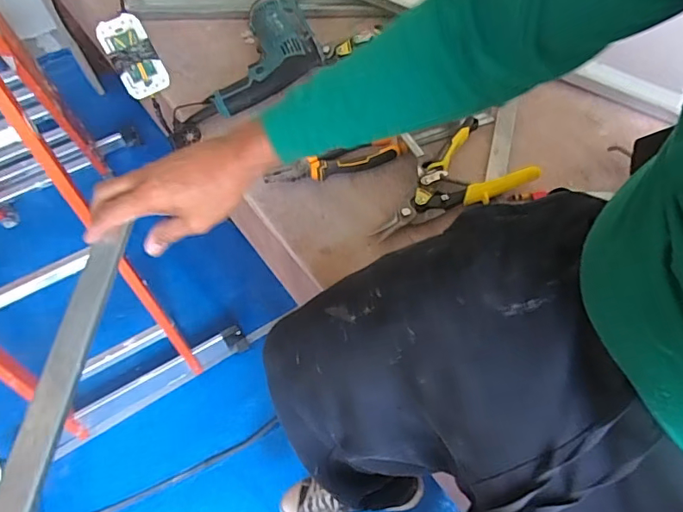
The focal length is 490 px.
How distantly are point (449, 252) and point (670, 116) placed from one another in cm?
47.2

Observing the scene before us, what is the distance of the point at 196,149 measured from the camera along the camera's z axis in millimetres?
476

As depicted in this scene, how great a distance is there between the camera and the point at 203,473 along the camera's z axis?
112.7 centimetres

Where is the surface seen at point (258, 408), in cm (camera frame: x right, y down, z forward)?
(-20.6, 38.0, 121.5)

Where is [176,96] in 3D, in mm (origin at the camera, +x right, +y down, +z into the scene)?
(-255, -247, 755)

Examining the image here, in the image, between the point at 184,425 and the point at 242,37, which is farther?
the point at 184,425

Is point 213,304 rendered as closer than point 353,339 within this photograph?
No

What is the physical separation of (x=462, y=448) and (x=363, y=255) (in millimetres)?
267

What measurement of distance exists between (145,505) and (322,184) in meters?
0.890

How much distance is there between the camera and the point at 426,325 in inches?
18.67

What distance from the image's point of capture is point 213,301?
1338 millimetres

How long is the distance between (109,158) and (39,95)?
1.655ft

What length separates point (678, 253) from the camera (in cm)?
31.3

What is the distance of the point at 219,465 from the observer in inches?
44.78

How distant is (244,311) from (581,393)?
106.9 cm

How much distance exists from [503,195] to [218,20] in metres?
0.565

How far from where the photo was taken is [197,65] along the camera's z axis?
2.578ft

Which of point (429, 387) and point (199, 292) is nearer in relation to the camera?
point (429, 387)

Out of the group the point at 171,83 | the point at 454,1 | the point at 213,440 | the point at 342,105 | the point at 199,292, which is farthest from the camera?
the point at 199,292

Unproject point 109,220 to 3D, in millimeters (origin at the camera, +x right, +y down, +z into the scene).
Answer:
(-223, -34, 471)

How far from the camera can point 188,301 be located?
131.0 centimetres

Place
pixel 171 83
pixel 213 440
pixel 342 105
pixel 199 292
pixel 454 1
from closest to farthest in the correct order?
pixel 454 1, pixel 342 105, pixel 171 83, pixel 213 440, pixel 199 292

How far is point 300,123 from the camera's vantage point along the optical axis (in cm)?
43.8
